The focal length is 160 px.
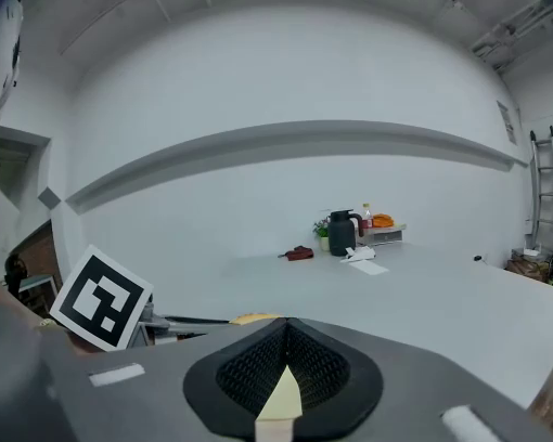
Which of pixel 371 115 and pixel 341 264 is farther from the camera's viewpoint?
pixel 371 115

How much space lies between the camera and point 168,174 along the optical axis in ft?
3.292

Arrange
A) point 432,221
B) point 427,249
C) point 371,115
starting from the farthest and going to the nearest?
1. point 432,221
2. point 371,115
3. point 427,249

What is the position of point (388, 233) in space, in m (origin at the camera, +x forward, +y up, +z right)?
(0.799, -0.063, 0.629)

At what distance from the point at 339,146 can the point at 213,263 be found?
109.1cm

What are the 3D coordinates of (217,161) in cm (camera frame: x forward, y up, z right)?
(98.2, 37.1, -37.1)

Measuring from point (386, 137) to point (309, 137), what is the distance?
53.7cm

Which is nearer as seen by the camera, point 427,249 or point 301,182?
point 427,249

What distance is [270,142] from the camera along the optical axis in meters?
0.959

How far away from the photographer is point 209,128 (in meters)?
0.831

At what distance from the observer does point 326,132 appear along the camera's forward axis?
0.925 m

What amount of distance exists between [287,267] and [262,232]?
33.7 cm

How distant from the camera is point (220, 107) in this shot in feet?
2.706

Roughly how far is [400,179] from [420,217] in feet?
1.009

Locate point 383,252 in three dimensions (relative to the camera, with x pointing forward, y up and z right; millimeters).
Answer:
(657, -143, 492)

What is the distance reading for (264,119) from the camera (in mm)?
813

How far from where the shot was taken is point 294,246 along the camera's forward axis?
0.967 m

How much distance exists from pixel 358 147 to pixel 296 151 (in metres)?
0.399

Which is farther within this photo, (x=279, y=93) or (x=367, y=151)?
(x=367, y=151)

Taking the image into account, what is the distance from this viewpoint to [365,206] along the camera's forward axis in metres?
0.742

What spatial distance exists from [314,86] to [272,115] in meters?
0.317

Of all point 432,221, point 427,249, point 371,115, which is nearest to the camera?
point 427,249

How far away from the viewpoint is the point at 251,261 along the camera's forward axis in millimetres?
861
